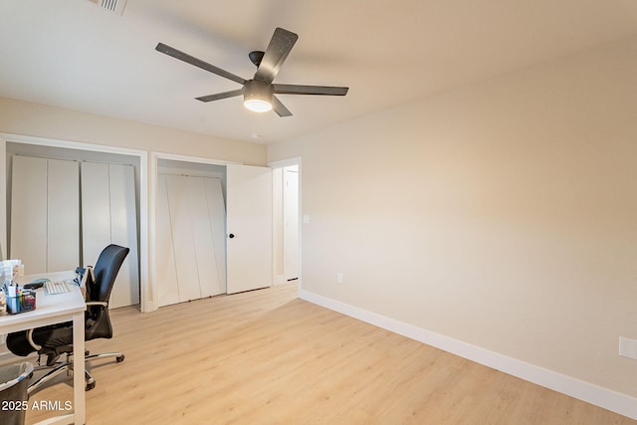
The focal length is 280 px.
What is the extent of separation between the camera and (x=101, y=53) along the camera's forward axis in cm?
204

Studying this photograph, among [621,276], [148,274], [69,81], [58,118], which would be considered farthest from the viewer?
[148,274]

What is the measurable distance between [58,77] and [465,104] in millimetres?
3565

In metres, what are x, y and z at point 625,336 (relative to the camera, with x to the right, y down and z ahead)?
(2.03, 0.82, 1.86)

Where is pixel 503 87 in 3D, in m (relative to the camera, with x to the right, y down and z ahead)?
(1.55, -1.05, 2.36)

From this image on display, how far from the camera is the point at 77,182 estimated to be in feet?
12.0

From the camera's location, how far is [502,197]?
2377 mm

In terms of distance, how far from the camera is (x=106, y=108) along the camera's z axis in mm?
3162

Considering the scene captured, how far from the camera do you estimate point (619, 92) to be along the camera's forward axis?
73.9 inches

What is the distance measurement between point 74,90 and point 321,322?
3.47 meters

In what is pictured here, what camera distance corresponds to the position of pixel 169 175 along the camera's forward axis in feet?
13.9

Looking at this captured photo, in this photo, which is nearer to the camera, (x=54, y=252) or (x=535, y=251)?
(x=535, y=251)

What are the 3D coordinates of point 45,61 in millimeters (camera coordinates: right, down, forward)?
(-2086, -1155, 2154)

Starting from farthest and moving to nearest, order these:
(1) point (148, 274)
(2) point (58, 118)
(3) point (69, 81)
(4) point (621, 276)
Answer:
1. (1) point (148, 274)
2. (2) point (58, 118)
3. (3) point (69, 81)
4. (4) point (621, 276)

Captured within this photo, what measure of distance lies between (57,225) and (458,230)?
15.2 feet

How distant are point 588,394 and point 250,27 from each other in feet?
11.0

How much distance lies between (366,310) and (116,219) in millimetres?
3572

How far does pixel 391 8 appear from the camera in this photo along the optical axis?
5.24ft

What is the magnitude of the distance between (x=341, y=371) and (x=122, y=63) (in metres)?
3.00

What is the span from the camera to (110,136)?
3.44 metres

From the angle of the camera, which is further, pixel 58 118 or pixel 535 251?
pixel 58 118

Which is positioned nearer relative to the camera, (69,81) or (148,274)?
(69,81)

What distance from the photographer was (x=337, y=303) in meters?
3.76
